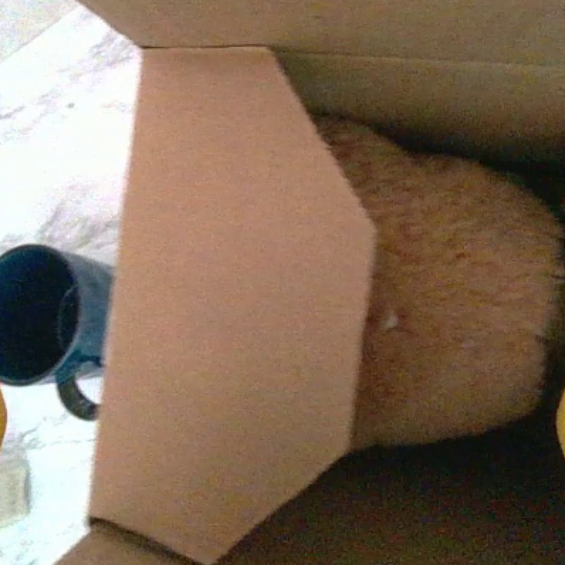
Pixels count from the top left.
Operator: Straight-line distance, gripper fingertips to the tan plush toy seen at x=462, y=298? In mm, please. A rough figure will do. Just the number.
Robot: 92
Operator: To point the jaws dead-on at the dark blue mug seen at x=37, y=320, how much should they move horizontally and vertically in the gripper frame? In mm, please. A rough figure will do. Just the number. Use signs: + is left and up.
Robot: [+183, -193]
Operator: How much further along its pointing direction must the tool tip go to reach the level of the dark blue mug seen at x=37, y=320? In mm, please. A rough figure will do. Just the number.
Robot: 253
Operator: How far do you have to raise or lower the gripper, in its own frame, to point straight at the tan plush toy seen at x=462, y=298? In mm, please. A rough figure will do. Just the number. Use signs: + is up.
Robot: -29
